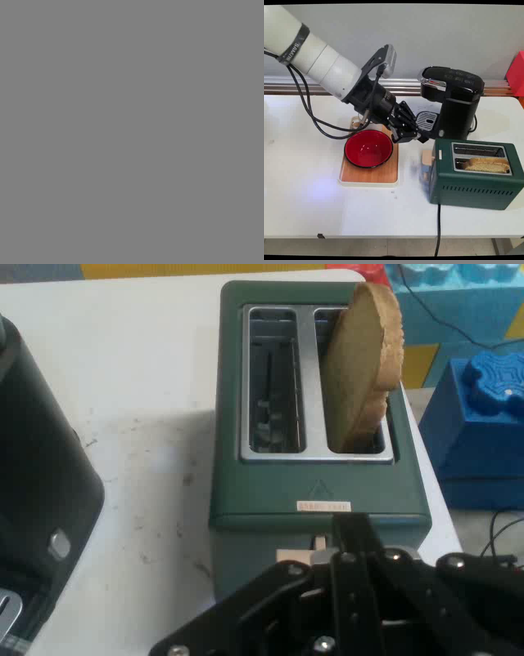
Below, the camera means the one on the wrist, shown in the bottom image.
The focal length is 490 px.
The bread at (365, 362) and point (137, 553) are 249 millimeters apart.
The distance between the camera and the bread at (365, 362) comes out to 311 millimeters.
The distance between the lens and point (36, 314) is 590 millimeters.
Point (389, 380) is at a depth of 289 millimeters.
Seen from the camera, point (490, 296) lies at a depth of 1079 millimeters.
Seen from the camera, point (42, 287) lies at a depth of 618 millimeters.
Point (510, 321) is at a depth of 1144 millimeters.
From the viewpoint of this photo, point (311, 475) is 288 millimeters away.
